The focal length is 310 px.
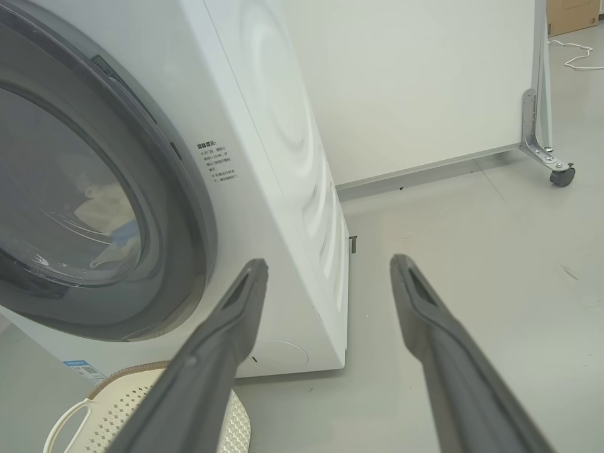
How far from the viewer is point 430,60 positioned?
2.767 ft

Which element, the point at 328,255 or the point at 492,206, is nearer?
the point at 328,255

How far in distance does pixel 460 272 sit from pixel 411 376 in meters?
0.293

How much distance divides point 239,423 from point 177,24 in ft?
1.735

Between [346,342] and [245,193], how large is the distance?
388 millimetres

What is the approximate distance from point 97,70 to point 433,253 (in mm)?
745

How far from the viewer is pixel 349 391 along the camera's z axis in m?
0.551

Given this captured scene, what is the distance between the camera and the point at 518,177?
94.3cm

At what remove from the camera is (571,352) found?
18.42 inches

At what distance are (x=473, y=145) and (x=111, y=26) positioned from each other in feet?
3.177

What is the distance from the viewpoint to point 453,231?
2.718ft

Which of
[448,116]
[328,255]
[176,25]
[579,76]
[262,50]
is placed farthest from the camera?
[579,76]

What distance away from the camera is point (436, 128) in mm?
938

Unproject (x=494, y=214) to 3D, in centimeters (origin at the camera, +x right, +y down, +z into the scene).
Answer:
(53.8, -3.5, 82.7)

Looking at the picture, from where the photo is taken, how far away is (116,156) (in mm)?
348

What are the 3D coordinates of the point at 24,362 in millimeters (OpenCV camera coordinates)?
(-869, 424, 980)

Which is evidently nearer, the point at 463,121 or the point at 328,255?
the point at 328,255

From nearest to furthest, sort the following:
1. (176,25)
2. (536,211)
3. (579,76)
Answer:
(176,25), (536,211), (579,76)

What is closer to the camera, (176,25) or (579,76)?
(176,25)

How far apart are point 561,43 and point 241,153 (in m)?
2.814

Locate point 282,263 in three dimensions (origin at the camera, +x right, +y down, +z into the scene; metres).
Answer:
(-0.028, 0.051, 0.427)

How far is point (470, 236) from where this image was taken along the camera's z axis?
0.789 meters

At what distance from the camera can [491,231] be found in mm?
779
